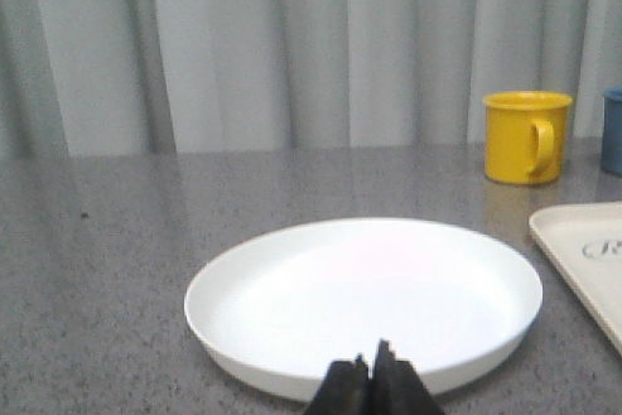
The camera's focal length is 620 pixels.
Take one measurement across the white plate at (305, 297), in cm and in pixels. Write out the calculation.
Physical size ~ 17.4 cm
Edges: (186, 318), (541, 295)
Size in pixels = sqrt((541 - 186)**2 + (318 - 295)**2) = 356 px
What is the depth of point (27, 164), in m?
0.69
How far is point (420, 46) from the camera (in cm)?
69.4
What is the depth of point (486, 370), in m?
0.28
